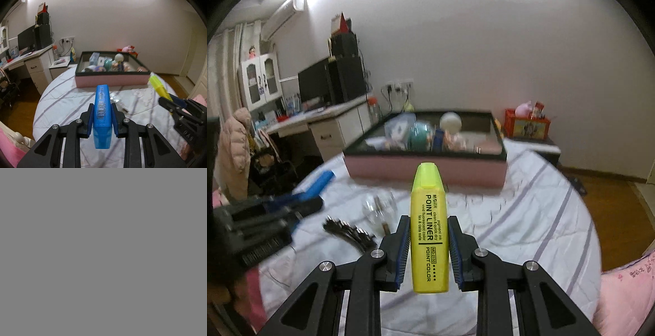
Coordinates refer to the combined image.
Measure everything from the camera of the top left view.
The blue highlighter at [102, 111] has a depth from the camera of ten centimetres.
The direct distance between the yellow highlighter at [159, 88] and the pink box at [111, 80] works out to sixteen centimetres.
The point at [105, 40] is at a depth of one hundred eighteen centimetres.
The distance between the lens and the point at [159, 92] is thirteen centimetres.
The distance between the lens and the pink box at [111, 80] is twenty-six centimetres.
The distance from the camera to the point at [35, 64] exceeds that to the point at [135, 75] by forty-seven centimetres.
From where the picture was taken, the yellow highlighter at [159, 88] is about thirteen centimetres away.
